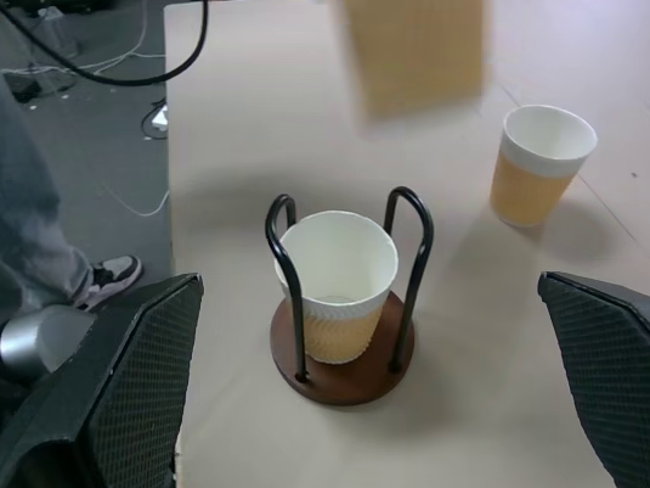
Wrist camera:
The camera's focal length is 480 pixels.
Point (374, 41) appears at a camera distance of 18.8 centimeters.
Point (133, 271) appears at a camera distance of 123.0 centimeters.
Point (173, 172) appears at a camera distance of 47.4 centimeters.
Point (496, 222) appears at a camera distance of 42.6 centimeters.
